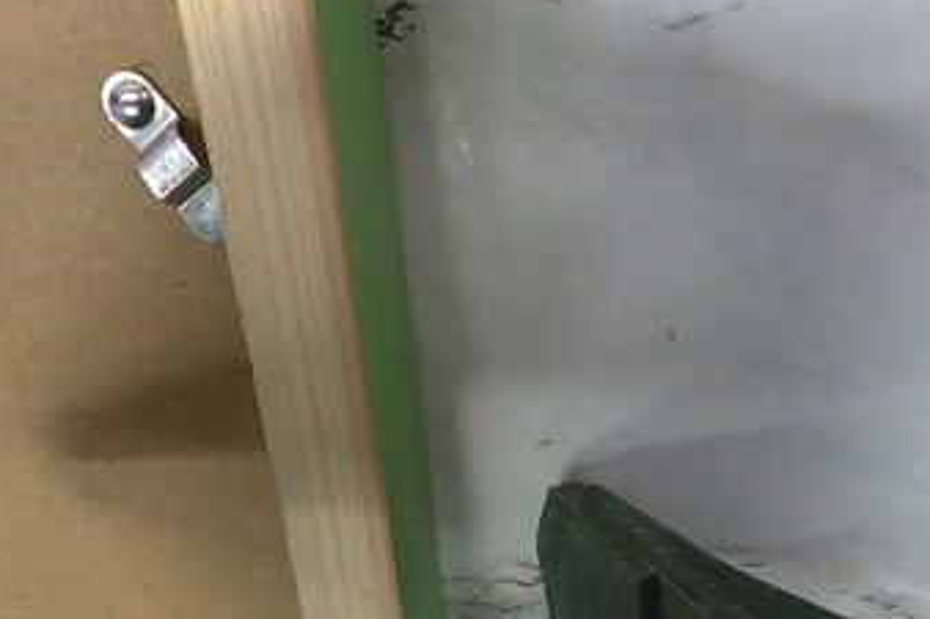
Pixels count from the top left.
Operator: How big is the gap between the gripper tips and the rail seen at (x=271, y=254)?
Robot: 42 millimeters.
